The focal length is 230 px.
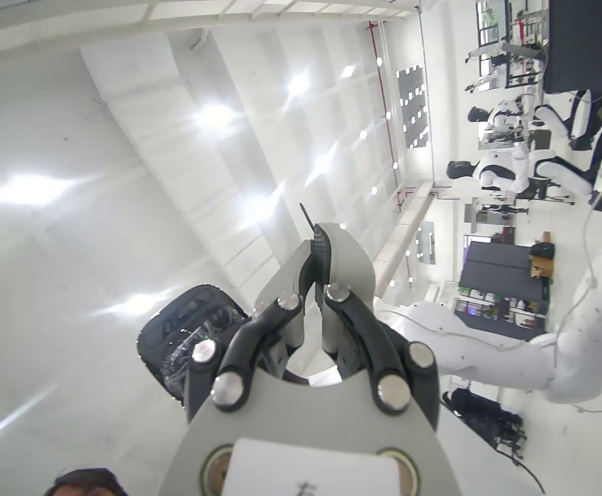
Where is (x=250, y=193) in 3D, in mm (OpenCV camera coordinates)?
(-1234, -951, 5199)

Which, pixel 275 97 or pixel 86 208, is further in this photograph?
pixel 275 97

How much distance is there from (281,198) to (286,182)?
1.518 ft

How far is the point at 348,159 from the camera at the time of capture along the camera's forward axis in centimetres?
782.3

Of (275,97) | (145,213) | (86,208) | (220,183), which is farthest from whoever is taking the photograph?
(275,97)

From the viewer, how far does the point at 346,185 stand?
7.835 m

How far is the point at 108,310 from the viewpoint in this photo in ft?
11.416

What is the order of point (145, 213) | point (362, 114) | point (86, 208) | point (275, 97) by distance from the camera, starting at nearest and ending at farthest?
point (86, 208) → point (145, 213) → point (275, 97) → point (362, 114)

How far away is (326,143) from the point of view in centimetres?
696.5

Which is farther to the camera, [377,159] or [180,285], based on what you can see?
[377,159]

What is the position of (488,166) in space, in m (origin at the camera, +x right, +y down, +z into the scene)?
(1.654, -0.611, 1.968)

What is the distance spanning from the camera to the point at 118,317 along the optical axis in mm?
3585

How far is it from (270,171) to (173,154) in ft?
7.395

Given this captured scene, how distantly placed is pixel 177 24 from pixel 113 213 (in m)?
3.282

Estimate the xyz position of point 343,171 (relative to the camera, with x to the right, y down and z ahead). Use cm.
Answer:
(131.9, -211.6, 763.1)

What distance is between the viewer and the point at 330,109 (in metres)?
7.015

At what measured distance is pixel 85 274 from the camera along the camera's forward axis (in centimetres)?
326.9

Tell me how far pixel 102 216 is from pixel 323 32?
25.289 ft

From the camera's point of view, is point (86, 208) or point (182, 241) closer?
point (86, 208)

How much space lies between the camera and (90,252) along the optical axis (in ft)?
10.851

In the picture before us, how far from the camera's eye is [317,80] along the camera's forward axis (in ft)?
21.508

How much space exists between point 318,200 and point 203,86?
3992mm

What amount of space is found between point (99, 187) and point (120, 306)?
6.490 feet
